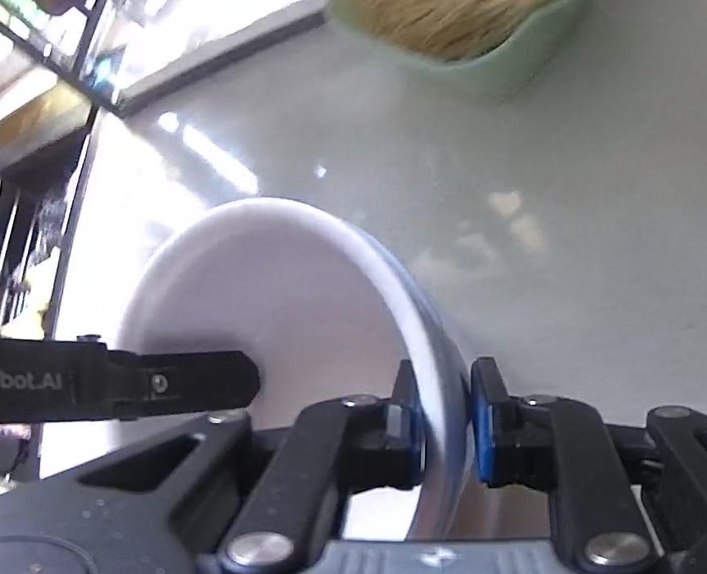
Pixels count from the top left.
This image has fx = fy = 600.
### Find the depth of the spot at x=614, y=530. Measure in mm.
about 56 millimeters

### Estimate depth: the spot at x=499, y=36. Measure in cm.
about 27.5 centimeters

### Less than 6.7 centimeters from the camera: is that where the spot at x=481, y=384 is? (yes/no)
no

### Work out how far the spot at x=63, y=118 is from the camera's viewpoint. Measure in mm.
about 599 millimeters

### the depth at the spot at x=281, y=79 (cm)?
about 41.6 centimeters

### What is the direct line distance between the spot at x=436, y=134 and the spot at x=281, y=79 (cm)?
about 14.4 centimeters

